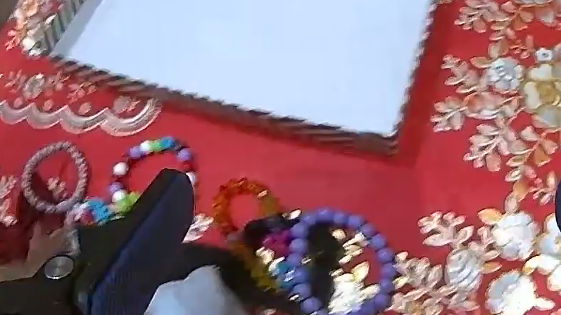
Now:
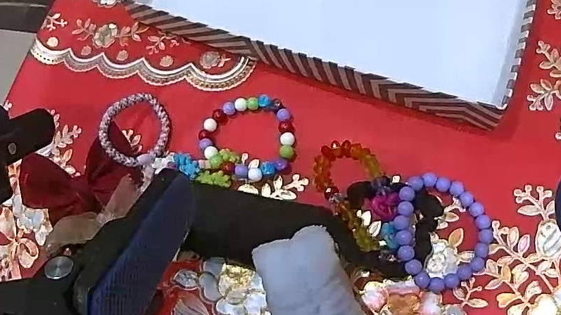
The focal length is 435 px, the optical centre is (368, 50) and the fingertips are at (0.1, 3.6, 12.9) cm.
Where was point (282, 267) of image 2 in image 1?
[175, 307]
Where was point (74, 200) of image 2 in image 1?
[9, 247]
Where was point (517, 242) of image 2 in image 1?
[425, 274]
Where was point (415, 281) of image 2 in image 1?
out of view
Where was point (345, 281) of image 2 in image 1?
out of view
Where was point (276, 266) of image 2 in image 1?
[169, 307]
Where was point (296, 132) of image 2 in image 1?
[197, 172]
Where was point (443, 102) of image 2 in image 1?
[331, 133]
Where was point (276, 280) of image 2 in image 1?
out of view
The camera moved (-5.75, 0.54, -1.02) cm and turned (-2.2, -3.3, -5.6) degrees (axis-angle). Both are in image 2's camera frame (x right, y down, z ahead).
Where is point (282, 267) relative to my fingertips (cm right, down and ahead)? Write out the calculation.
Same point in image 1: (175, 307)
Lens distortion: too large to triangulate
Estimated depth: about 19.5 cm
Right of the camera: about -4.3 cm
Down from the camera: about 10.8 cm
From the fingertips = (right, down, depth) - fingertips = (-4.3, 10.8, 19.5) - (0.1, 3.6, 12.9) = (-4.4, 7.2, 6.6) cm
Would closing now pinch that exact spot? no
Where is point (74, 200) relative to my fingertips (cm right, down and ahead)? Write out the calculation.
Same point in image 1: (9, 247)
Lens distortion: too large to triangulate
Estimated depth: about 25.4 cm
Right of the camera: about -21.8 cm
Down from the camera: about 11.1 cm
From the fingertips = (right, down, depth) - fingertips = (-21.8, 11.1, 25.4) - (0.1, 3.6, 12.9) = (-21.9, 7.5, 12.5) cm
Would closing now pinch that exact spot? no
